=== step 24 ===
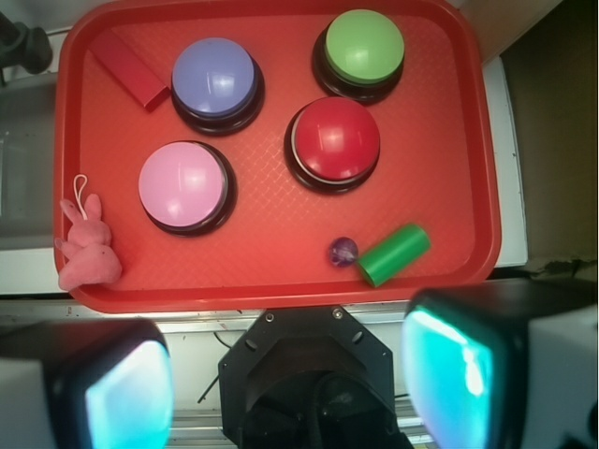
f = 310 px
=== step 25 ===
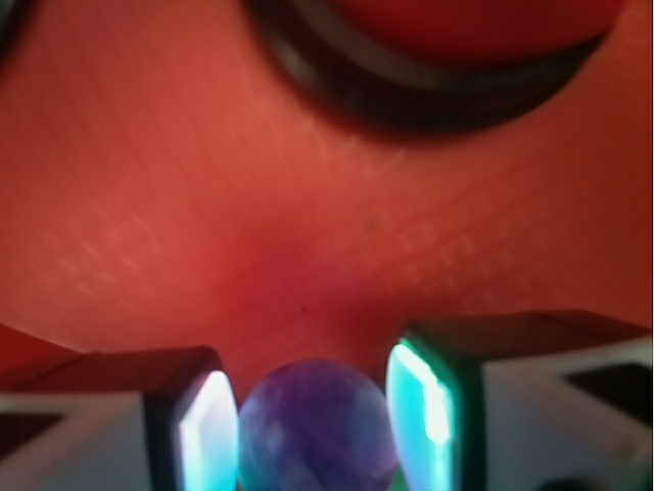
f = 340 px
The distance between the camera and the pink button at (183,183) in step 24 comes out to 9.9 inches.
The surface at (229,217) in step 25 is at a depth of 3.4 inches.
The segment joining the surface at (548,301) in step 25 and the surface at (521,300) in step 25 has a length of 0.3 inches.
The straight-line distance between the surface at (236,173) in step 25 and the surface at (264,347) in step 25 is 1.9 inches.
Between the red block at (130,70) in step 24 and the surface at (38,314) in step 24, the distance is 9.9 inches.
